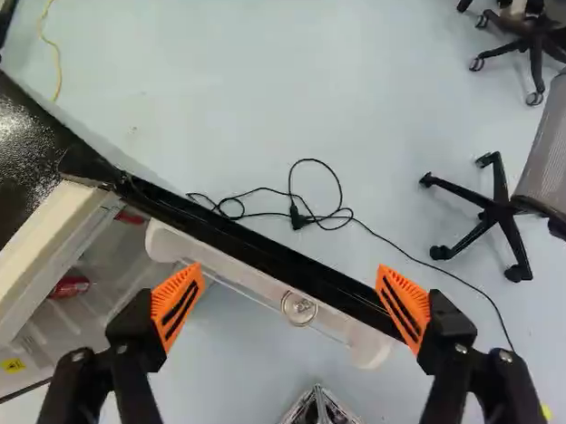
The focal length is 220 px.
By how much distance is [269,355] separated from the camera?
0.918m

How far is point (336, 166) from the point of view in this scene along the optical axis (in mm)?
1170

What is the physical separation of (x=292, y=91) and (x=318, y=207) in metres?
0.716

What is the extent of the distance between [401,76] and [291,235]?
1.173 metres

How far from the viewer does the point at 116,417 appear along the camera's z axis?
87.0 centimetres

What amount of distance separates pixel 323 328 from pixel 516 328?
48.29 inches

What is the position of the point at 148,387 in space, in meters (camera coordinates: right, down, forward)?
(-0.056, 0.073, 0.086)

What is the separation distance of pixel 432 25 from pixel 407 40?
0.233 m

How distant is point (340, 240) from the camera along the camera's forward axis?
1.077 metres

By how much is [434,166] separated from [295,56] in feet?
3.441

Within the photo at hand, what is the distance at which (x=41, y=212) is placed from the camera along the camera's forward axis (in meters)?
0.285

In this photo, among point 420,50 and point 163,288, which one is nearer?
point 163,288

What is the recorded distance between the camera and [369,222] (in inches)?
42.93

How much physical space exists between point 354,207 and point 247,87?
93.7cm

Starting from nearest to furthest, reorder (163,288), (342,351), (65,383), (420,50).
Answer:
(65,383), (163,288), (342,351), (420,50)

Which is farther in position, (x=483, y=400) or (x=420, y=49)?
(x=420, y=49)

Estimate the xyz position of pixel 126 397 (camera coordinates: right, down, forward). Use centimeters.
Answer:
(-6.2, 7.4, 8.2)

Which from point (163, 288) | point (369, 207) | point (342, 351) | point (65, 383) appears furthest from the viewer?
point (369, 207)

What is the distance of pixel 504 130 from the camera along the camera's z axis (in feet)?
4.020

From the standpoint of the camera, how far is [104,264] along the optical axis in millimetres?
717

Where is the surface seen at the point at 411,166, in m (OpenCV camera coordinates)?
(0.699, -0.248, 1.167)

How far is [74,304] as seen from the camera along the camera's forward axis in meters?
0.611

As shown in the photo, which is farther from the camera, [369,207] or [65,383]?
[369,207]
